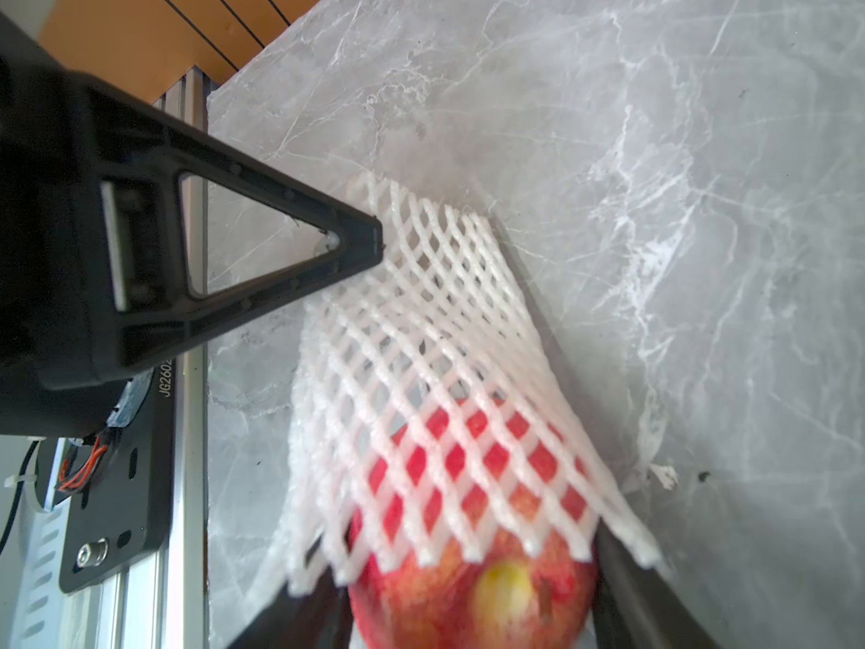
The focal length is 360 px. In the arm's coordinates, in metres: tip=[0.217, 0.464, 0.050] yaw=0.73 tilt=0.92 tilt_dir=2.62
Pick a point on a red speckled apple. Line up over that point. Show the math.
Red speckled apple: at (401, 616)
Where the gripper would land: (516, 513)
Error right in the image ≈ -0.003 m
Error up in the image ≈ -0.012 m
Image right, in the arm's axes = (cos(yaw), sin(yaw)) = (cos(0.73), sin(0.73)) = (0.745, 0.667)
Image up, in the arm's axes = (-sin(yaw), cos(yaw)) = (-0.667, 0.745)
Move = error right * image right + error up * image up = -0.003 * (0.745, 0.667) + (-0.012) * (-0.667, 0.745) = (0.006, -0.011) m
Goal = tip + move = (0.217, 0.464) + (0.006, -0.011) = (0.223, 0.453) m
Distance to move = sqrt(0.006^2 + (-0.011)^2) = 0.013 m
Lined up already (within 0.02 m)? 0.013 < 0.02, so yes
